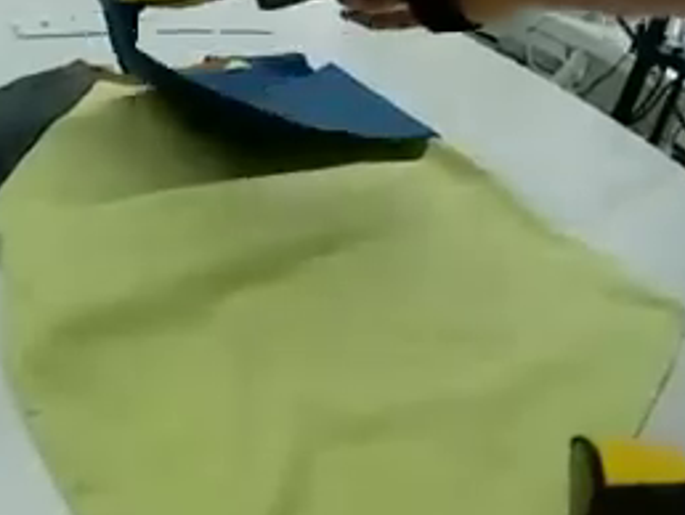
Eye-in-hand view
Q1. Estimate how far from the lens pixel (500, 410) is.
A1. approximately 236 mm

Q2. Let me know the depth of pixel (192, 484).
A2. approximately 168 mm

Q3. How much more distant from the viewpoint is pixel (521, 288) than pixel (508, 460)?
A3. approximately 103 mm

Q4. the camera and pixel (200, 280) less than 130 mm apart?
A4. no

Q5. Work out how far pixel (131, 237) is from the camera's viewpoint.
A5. approximately 243 mm

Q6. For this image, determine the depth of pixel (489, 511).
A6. approximately 193 mm

